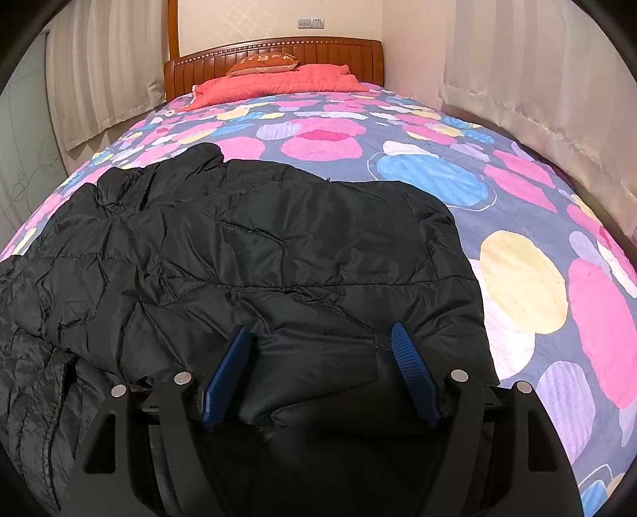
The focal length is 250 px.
Query: Determine whether the spotted bedspread at (x=438, y=175) is located at a distance greater than 20 inches from the camera. Answer yes or no.
Result: no
Query: How far does the camera sit from the black padded jacket at (x=255, y=259)?
Result: 5.4 inches
Query: how far is the black padded jacket at (x=255, y=259) from the spotted bedspread at (x=438, y=175) in real life
Result: 9.7 inches
Query: For this image, is pixel (x=412, y=275) less than 2.3 inches away from the camera? Answer yes or no.
Result: no
Query: Let me know the depth of pixel (x=400, y=128).
Result: 16.7 inches
Query: How far does pixel (x=428, y=97) lie from the point of view of this shot?
Result: 32.1 inches
Query: How far off is pixel (x=509, y=275) from whoever took this picture?
Result: 5.9 inches
Query: Is pixel (x=147, y=351) in excess of 2 inches from the lens? Answer yes or no.
Result: yes
